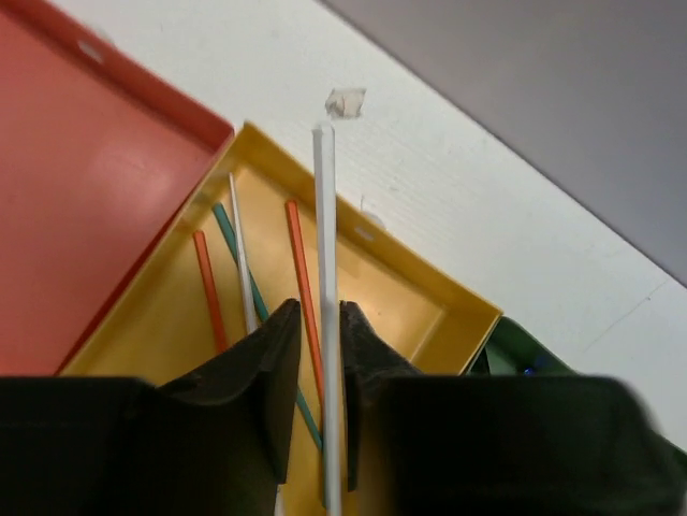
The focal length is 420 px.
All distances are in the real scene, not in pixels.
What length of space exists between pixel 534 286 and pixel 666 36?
182mm

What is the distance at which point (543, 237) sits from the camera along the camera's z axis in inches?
13.03

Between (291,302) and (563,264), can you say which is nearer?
(291,302)

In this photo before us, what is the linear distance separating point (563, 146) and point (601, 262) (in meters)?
0.110

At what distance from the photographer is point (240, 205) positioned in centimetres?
27.9

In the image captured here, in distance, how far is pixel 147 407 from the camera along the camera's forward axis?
3.7 centimetres

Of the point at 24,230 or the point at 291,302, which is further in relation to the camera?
the point at 24,230

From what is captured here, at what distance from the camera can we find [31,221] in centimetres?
25.2

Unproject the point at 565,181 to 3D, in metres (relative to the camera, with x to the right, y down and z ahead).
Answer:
(0.180, -0.063, 0.327)

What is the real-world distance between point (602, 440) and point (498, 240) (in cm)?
31.1

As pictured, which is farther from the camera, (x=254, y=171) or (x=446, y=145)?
(x=446, y=145)

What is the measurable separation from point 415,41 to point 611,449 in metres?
0.305

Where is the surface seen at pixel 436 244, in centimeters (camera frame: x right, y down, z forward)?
(7.4, -1.3, 31.1)

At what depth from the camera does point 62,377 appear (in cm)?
3.5

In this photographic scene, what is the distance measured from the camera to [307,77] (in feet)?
0.966

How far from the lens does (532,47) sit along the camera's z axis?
0.239m

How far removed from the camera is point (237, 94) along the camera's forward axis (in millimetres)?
284
